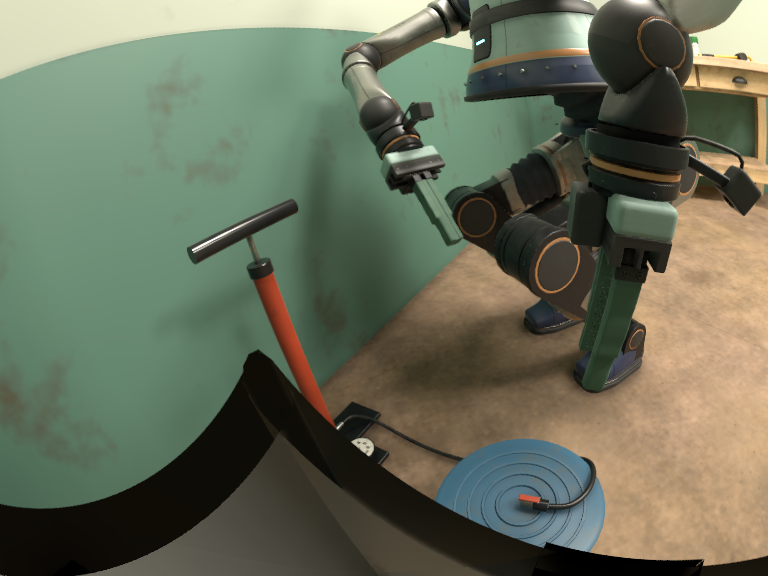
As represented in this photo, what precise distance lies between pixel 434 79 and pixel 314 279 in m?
0.944

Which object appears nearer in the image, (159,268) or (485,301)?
(159,268)

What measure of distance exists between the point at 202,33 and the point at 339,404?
0.899m

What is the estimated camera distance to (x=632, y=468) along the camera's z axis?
49.8 cm

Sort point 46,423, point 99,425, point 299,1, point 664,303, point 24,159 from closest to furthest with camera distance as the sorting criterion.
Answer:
point 24,159
point 46,423
point 99,425
point 299,1
point 664,303

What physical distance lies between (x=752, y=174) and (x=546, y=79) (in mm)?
2044

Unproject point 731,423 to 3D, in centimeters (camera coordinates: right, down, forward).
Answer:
(72.8, 28.4, 46.7)

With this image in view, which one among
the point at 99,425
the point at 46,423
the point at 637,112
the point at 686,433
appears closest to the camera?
the point at 637,112

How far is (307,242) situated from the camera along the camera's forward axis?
851 millimetres

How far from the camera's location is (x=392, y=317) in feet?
3.850

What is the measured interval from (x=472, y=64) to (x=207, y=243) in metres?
0.555

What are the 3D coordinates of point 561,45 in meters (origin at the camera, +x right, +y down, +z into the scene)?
(0.261, -0.357, 0.404)

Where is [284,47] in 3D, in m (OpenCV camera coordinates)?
(-0.235, -0.568, 0.701)

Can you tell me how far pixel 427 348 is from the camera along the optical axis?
3.245 feet

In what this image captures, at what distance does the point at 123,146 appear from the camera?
0.473m

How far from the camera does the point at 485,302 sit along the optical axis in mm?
1133

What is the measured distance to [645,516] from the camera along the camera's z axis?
40.7 cm

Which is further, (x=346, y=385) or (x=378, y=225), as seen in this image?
(x=378, y=225)

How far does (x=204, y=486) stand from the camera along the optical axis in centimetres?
1.6

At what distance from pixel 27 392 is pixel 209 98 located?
2.079ft

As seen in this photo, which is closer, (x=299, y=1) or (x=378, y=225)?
(x=299, y=1)

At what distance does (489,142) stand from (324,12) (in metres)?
1.190

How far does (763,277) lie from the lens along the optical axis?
0.797 m
